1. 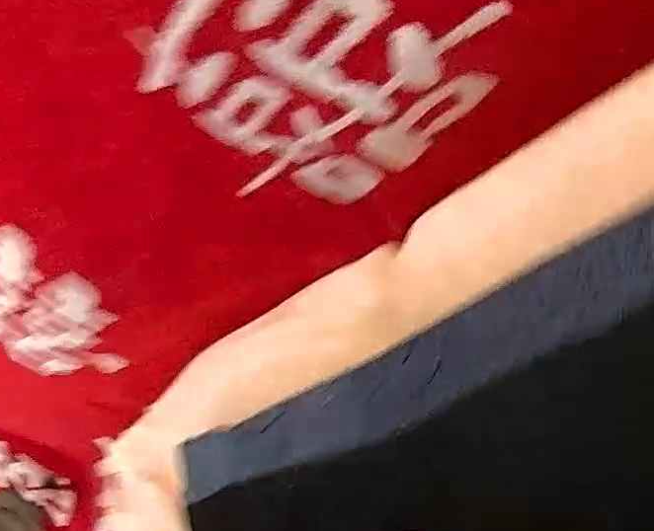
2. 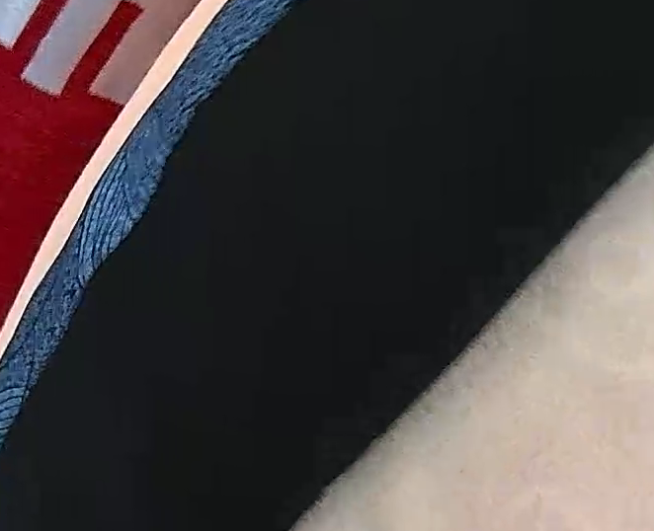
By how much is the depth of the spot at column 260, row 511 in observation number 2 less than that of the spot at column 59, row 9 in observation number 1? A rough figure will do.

8cm

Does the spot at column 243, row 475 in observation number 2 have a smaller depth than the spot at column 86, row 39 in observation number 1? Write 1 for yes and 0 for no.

1

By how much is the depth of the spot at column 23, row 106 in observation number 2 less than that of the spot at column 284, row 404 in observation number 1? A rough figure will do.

11cm

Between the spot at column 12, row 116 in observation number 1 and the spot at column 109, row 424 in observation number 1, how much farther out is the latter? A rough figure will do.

approx. 36cm

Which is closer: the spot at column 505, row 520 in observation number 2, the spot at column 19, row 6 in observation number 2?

the spot at column 505, row 520 in observation number 2

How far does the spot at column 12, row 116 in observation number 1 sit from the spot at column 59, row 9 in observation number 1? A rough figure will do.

approx. 9cm

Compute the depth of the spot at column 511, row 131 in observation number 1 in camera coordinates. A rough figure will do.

approx. 26cm

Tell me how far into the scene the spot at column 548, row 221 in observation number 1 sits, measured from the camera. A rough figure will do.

approx. 25cm

